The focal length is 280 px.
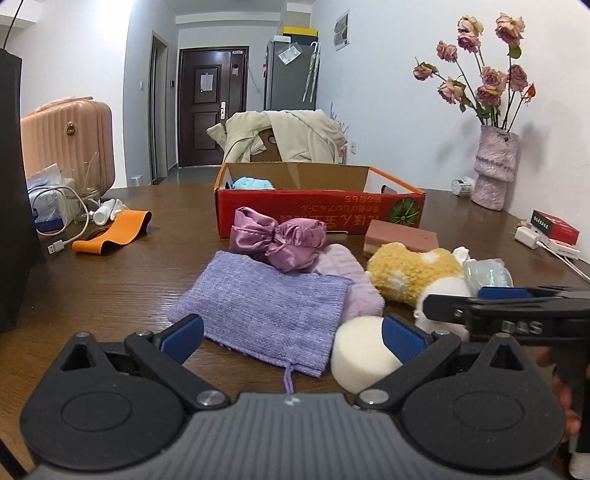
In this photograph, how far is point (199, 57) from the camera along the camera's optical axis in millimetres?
3668

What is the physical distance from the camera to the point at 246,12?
323.1 cm

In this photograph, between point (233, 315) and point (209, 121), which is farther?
point (209, 121)

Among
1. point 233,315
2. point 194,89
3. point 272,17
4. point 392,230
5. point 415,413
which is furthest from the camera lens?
point 194,89

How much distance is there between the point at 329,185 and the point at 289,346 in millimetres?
470

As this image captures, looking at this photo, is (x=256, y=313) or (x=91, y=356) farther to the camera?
(x=256, y=313)

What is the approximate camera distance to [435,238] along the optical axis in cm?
34.9

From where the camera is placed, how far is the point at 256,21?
346.6 centimetres

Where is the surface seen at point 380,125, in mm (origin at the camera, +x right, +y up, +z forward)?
(498, 675, 1497)

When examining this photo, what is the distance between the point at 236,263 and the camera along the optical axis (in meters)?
0.244

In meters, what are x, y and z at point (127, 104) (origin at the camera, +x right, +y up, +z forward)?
(-1.643, 1.353, 2.164)

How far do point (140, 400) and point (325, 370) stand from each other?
0.162m

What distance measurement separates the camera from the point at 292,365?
0.180m

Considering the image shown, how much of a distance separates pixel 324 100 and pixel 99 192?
2.491 meters

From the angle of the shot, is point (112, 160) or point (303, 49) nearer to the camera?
point (112, 160)

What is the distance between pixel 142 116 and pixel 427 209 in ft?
10.511

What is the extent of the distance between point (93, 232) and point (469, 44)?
2.955 feet

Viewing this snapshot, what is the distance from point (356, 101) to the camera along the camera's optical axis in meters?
1.773

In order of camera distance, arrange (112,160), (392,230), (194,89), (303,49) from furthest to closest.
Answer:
1. (194,89)
2. (303,49)
3. (112,160)
4. (392,230)

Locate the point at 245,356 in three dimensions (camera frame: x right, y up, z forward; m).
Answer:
(-0.038, -0.089, 0.200)

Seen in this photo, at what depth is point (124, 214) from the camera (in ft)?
1.260

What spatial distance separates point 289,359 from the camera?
0.594ft

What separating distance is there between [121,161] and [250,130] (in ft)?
6.318
